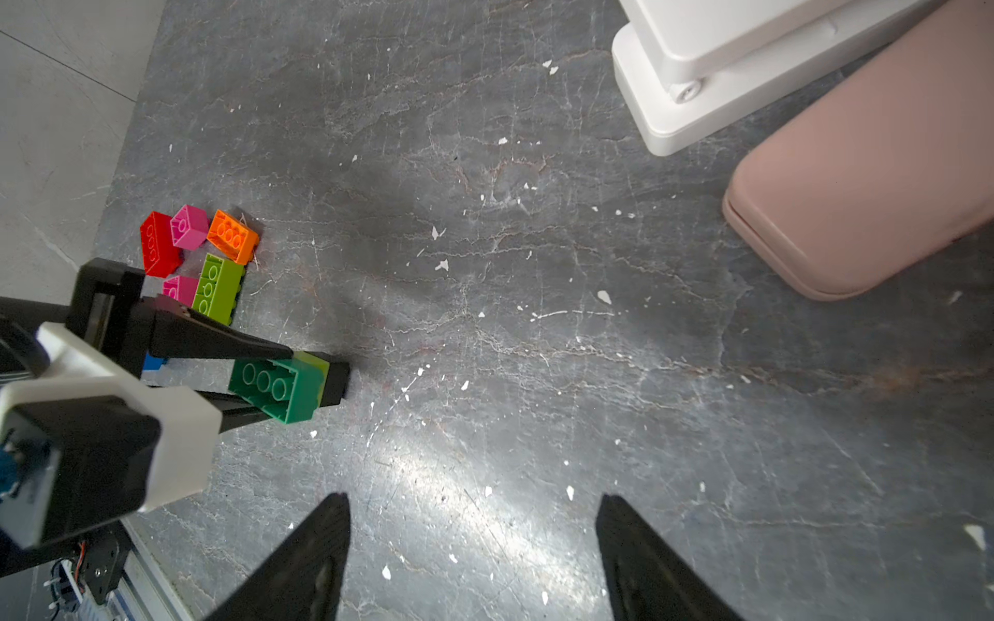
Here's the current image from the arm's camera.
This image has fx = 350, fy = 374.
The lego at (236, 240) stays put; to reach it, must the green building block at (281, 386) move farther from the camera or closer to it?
farther

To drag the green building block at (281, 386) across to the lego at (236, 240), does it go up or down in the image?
up

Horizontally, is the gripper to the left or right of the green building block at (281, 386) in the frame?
right

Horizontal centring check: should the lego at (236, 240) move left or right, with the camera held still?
right

